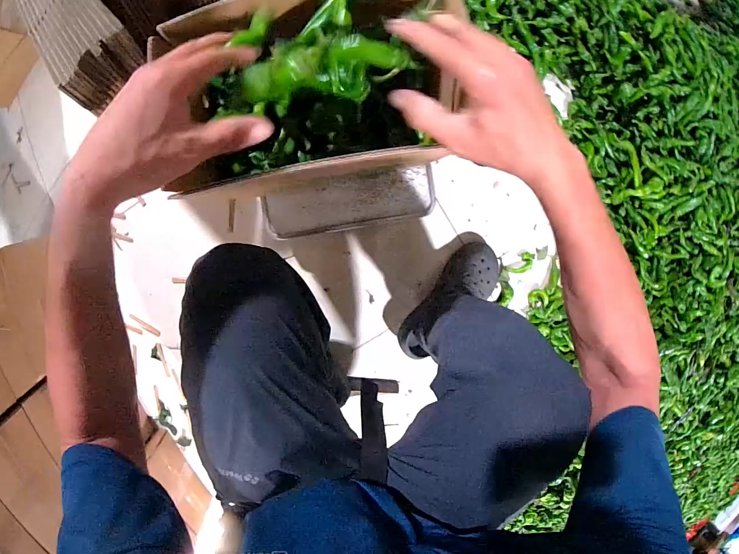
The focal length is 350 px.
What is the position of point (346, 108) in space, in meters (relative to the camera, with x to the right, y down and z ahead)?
(-0.029, -0.202, 0.383)

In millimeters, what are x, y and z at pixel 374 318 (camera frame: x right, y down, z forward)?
(9, 86, 713)

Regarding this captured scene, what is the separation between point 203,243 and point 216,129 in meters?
0.53

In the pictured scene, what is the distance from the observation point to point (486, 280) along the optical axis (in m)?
0.66

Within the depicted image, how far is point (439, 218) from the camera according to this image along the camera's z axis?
0.67 metres

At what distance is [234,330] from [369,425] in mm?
256

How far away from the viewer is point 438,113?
0.22 metres

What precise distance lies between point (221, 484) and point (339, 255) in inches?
18.26

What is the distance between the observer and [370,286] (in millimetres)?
701

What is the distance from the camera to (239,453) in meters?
0.29

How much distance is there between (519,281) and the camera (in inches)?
27.86

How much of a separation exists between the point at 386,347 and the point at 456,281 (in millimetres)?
213

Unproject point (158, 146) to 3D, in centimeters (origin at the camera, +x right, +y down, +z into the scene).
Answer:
(-12.2, -7.5, 16.3)

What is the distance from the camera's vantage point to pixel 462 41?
191 millimetres

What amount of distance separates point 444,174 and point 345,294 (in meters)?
0.31

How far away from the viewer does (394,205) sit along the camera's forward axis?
22.53 inches

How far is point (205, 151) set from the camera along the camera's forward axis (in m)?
0.19

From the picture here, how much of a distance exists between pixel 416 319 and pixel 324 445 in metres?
0.36
